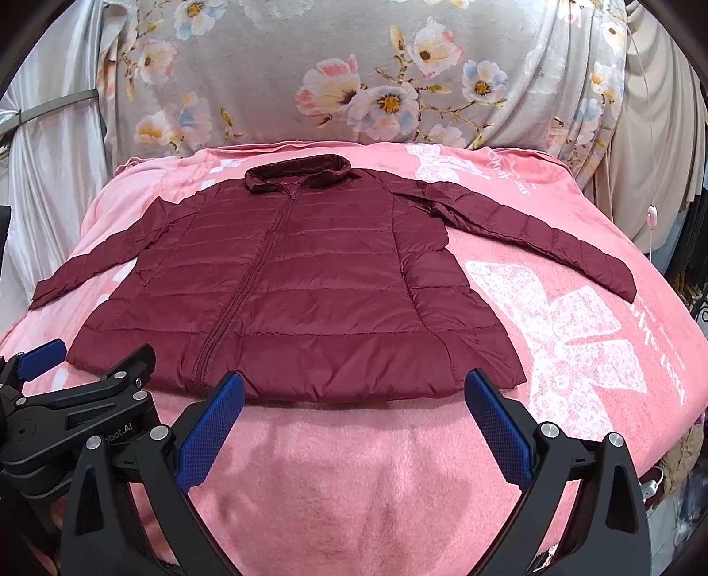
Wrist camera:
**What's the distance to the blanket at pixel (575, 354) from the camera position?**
229 mm

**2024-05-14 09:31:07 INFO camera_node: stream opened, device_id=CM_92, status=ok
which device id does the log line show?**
CM_92

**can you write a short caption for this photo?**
a maroon puffer jacket lies spread out on a pink cover in front of floral curtains.

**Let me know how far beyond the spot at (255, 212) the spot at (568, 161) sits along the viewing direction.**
231 mm

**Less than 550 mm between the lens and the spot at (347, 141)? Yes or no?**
No

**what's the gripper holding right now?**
nothing, it's empty

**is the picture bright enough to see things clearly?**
yes, it's bright and clear

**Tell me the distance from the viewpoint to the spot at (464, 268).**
341 mm

